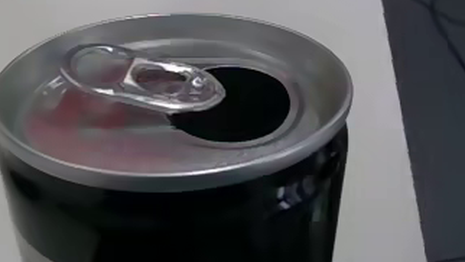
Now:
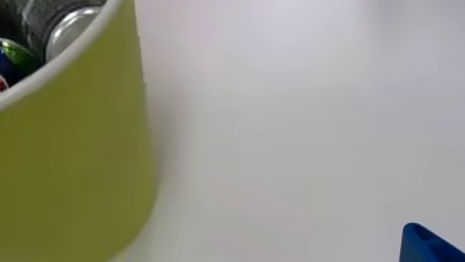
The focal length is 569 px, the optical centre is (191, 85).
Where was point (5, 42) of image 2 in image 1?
out of view
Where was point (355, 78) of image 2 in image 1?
out of view
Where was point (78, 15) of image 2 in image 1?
out of view
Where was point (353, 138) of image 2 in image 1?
out of view
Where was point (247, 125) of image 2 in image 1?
out of view
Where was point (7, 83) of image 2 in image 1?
out of view
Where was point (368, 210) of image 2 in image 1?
out of view
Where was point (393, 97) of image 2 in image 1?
out of view
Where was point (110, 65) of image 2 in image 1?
out of view
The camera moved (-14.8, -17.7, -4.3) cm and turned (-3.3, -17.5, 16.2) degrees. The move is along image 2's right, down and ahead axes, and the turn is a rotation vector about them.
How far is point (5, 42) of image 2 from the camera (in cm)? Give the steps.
In image 1: out of view, so can't triangulate
Estimated depth ≈ 35.7 cm
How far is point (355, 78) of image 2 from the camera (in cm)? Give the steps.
In image 1: out of view, so can't triangulate
Estimated depth ≈ 49.8 cm
